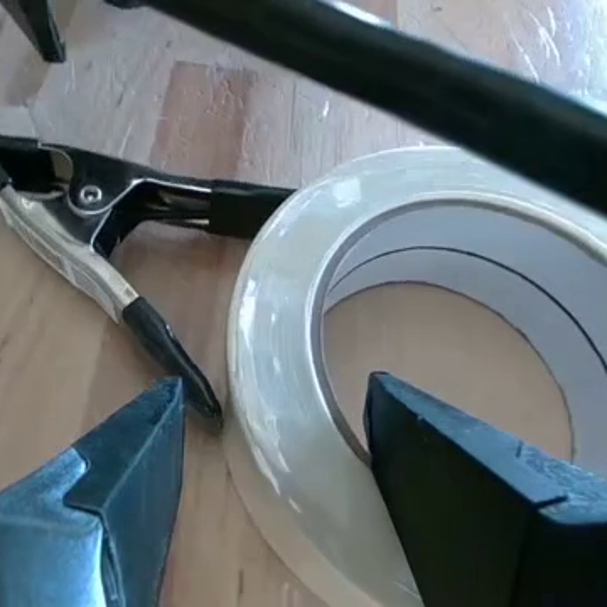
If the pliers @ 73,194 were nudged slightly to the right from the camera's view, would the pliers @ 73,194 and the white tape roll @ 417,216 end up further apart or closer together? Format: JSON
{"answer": "closer together"}

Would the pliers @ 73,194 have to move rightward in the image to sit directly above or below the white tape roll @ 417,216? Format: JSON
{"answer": "yes"}

